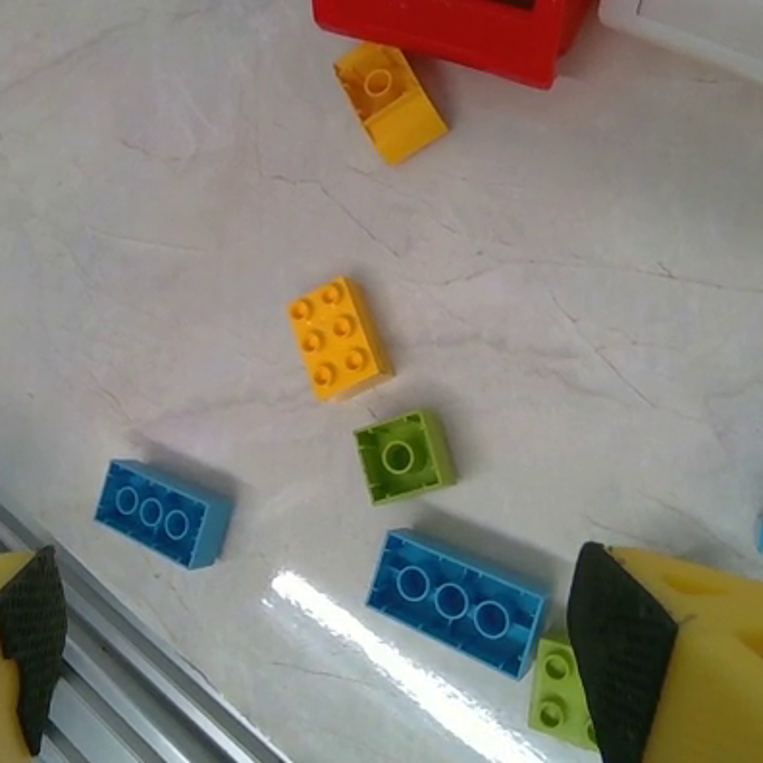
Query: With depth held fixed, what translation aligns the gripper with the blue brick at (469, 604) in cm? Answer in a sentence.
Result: The sideways and vertical offset from the gripper's axis to the blue brick at (469, 604) is 6.0 centimeters to the right and 15.4 centimeters down.
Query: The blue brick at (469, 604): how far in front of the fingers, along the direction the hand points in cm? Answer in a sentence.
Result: Along the gripper's pointing direction, the blue brick at (469, 604) lies ahead of the fingertips by 13.7 centimeters.
